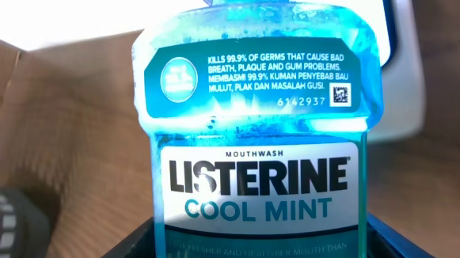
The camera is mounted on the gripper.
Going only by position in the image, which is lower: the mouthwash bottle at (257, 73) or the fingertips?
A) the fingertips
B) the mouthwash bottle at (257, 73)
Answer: A)
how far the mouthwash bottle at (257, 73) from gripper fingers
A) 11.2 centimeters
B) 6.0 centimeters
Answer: B)
